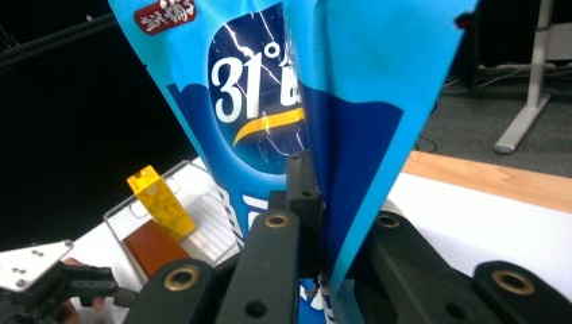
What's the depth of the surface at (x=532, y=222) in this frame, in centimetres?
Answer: Roughly 30.1 centimetres.
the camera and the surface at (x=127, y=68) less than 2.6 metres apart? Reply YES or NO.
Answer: YES
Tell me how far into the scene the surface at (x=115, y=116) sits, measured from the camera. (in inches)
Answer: About 44.4 inches.
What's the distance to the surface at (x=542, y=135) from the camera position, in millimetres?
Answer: The surface at (x=542, y=135) sits about 1259 millimetres away.
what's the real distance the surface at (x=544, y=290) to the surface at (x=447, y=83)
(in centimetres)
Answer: approx 214.4 centimetres
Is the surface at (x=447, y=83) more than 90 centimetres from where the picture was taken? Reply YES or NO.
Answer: YES
